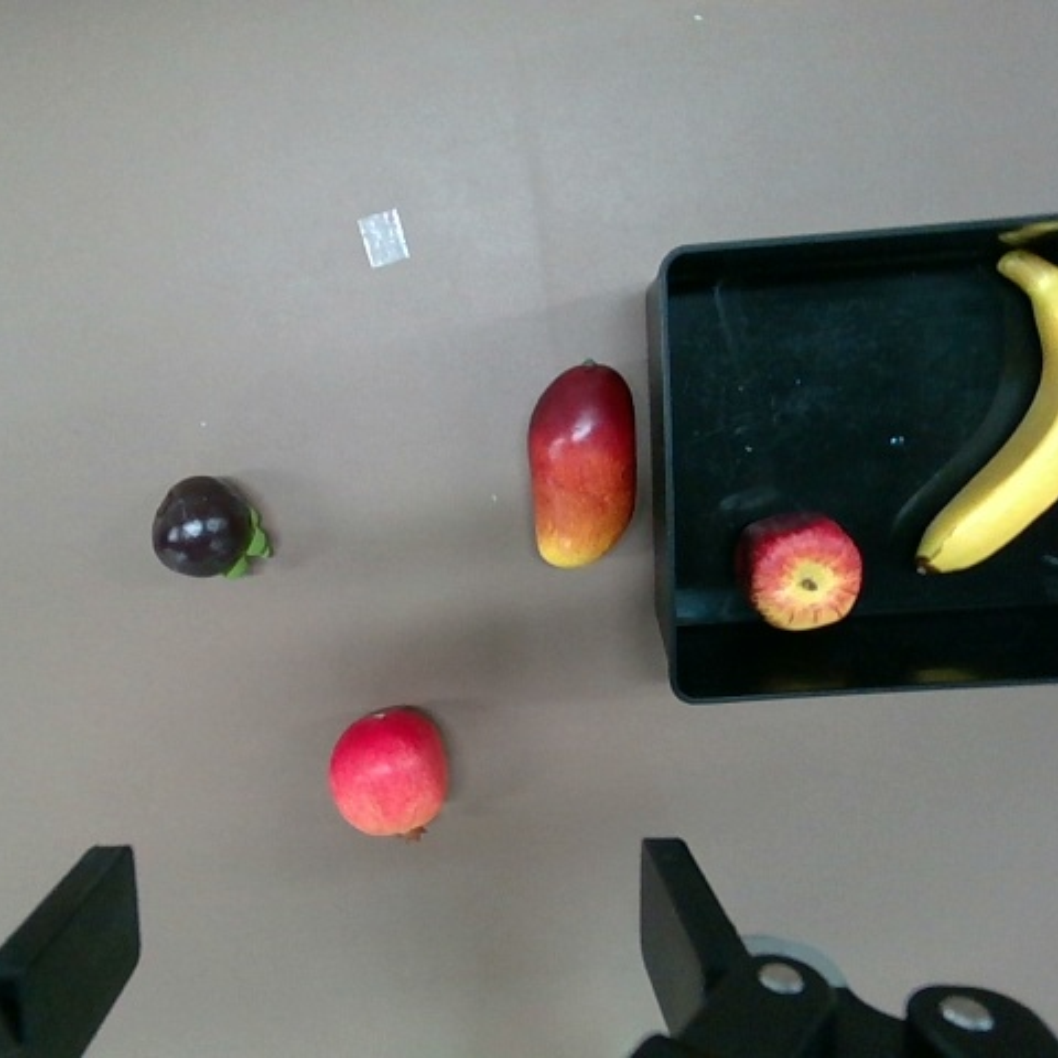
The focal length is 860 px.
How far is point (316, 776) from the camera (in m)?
0.604
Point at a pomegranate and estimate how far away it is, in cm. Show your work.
Pixel: (391, 772)
Endpoints: (389, 708), (389, 836)
Apparent size = 836 - 708 = 128 px
Physical size ≈ 7.9 cm
Depth = focal length · physical size / apparent size = 860 · 7.9 / 128 = 53.1 cm
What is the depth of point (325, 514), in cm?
55.8
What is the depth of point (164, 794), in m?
0.616
